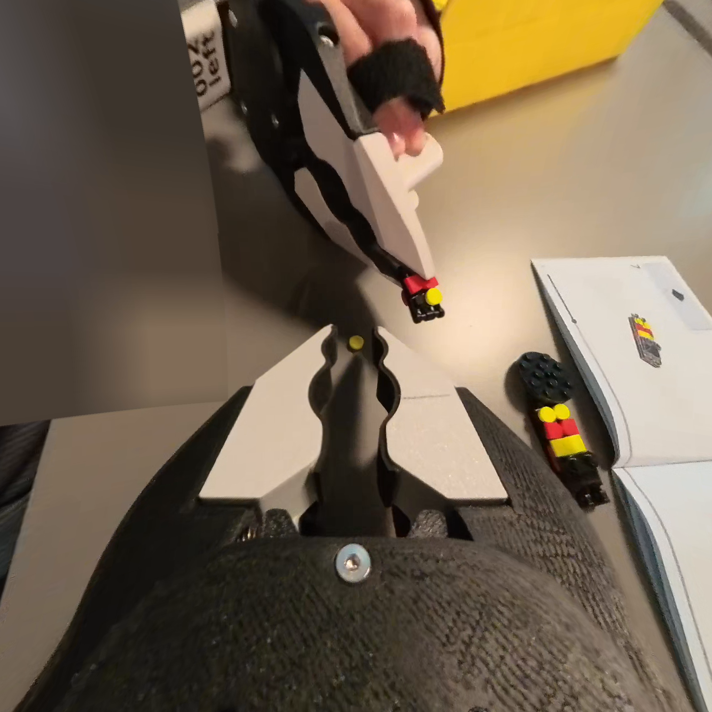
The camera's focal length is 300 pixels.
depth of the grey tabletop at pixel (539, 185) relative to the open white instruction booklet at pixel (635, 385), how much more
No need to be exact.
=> 72 mm
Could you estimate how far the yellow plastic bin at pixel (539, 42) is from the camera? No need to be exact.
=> 241 mm
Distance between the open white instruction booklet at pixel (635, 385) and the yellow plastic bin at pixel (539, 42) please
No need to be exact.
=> 280 mm
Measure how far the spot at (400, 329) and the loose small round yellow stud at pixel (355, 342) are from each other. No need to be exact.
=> 29 mm
